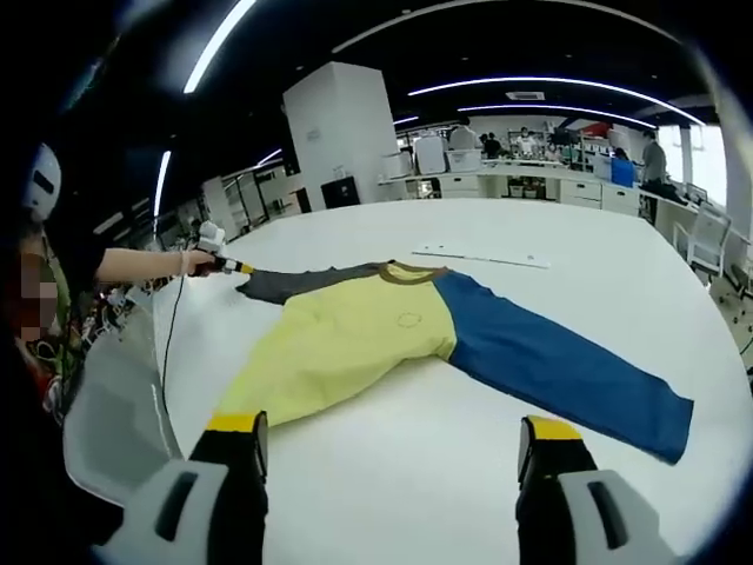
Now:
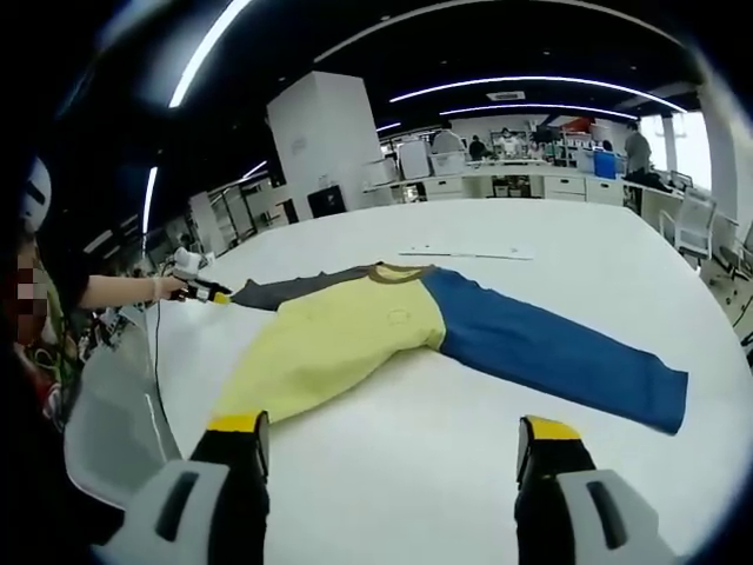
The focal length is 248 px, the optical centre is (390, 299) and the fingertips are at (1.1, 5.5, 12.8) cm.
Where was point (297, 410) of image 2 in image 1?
[301, 413]
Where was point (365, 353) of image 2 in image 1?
[372, 359]
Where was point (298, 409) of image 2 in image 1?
[302, 412]
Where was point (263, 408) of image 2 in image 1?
[262, 408]
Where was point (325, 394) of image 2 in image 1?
[331, 399]
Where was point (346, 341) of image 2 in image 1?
[353, 344]
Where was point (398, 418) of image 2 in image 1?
[403, 429]
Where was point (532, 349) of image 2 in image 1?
[542, 365]
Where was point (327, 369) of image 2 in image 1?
[333, 372]
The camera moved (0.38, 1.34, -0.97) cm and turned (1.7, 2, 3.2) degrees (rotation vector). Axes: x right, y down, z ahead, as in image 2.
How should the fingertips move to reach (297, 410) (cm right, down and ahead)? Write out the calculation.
In image 1: (301, 413)
Lens distortion: too large to triangulate
Estimated depth ≈ 22.1 cm
Right of the camera ≈ -9.4 cm
Down from the camera ≈ 11.2 cm
Offset = (right, down, depth) - fingertips = (-9.4, 11.2, 22.1) - (1.1, 5.5, 12.8) = (-10.5, 5.7, 9.3) cm
If I closed now, would that point be between the fingertips? no
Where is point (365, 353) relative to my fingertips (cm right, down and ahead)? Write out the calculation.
In image 1: (372, 359)
Lens distortion: small
With the camera's turn undone = (372, 359) rotated by (-1.7, -2, -3.2) degrees = (367, 368)
Shift in y = 368 - 353 = 15 px
Pixels from centre = 368 - 299 = 69 px
Depth = (focal length × move down - pixels from centre × move ahead) / shift = (248 × 1.34 - 69 × (-0.97)) / 15 = (332.32 - (-66.93)) / 15 = 399.25 / 15 = 26.6 cm
Right of the camera = (x - centre x) × depth / focal length = (365 - 390) × 26.6 / 248 = -2.7 cm
Down from the camera = (y - centre y) × depth / focal length = (353 - 299) × 26.6 / 248 = 5.8 cm
Offset = (right, down, depth) - fingertips = (-2.7, 5.8, 26.6) - (1.1, 5.5, 12.8) = (-3.8, 0.3, 13.8) cm
If I closed now, would that point be between the fingertips? no
